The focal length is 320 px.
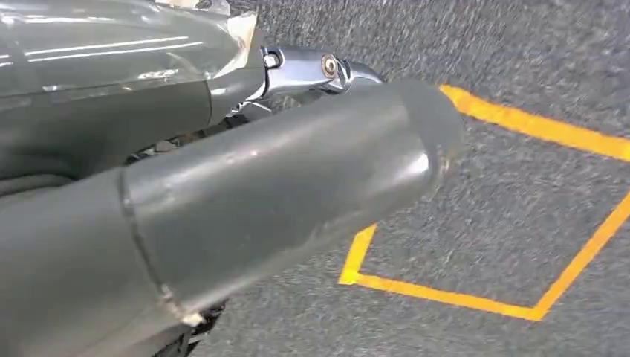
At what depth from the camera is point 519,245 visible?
2.368ft

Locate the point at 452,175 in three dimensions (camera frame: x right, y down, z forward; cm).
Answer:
(27.3, -0.9, 63.3)

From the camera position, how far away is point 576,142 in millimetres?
598

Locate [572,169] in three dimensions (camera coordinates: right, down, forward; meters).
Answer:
(0.505, -0.022, 0.625)

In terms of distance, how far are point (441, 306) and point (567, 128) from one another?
1.649 feet

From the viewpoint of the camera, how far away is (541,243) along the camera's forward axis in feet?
2.357

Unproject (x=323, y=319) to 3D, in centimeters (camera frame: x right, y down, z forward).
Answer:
(2.5, 36.7, 85.1)

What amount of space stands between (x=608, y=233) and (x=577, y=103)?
344 millimetres

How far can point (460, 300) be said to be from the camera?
2.671 ft

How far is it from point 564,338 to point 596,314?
107mm

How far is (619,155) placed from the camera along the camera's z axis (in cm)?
61.1

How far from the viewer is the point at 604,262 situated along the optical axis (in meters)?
0.748

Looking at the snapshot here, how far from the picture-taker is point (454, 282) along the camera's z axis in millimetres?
780

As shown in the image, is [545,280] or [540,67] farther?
[545,280]

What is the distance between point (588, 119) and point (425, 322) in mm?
597

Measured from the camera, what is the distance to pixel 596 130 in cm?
58.6

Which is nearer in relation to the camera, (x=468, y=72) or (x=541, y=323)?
(x=468, y=72)

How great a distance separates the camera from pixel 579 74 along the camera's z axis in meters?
0.536

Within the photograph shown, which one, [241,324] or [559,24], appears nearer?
[559,24]

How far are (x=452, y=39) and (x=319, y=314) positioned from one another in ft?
2.273

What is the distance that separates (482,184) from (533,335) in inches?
21.66
